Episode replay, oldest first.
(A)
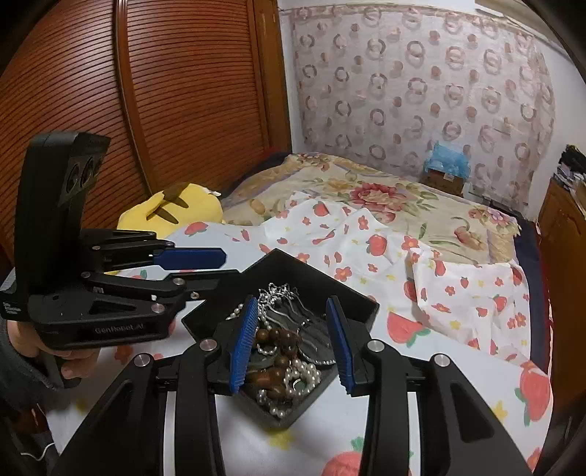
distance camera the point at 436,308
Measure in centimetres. roughly 45.5 cm
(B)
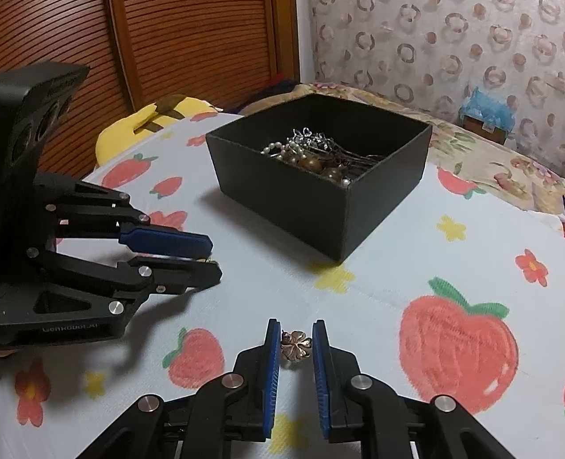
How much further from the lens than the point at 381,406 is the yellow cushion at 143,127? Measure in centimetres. roughly 55.3 cm
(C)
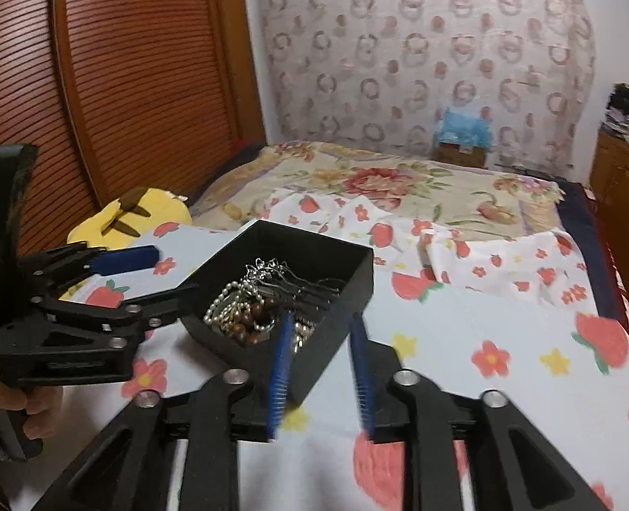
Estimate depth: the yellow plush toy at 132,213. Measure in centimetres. roughly 64.2 cm
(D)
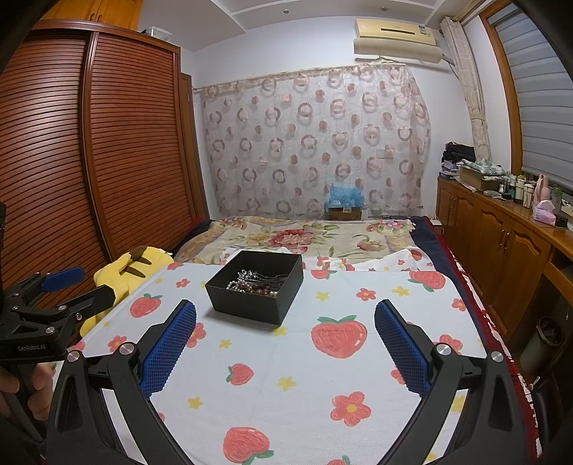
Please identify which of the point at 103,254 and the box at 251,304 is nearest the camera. the box at 251,304
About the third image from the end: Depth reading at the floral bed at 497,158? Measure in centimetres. roughly 80.9 cm
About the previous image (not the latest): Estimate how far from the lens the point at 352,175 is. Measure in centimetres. roughly 116.3 cm
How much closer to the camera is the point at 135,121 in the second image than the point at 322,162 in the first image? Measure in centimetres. 64.1 cm
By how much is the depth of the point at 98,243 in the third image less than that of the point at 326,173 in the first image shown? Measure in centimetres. 60.9 cm
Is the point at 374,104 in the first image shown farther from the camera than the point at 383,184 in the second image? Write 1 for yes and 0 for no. 1
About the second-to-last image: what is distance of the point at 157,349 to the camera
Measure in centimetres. roughly 25.0 cm
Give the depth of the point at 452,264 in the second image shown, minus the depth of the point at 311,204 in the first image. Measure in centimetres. -71.5 cm
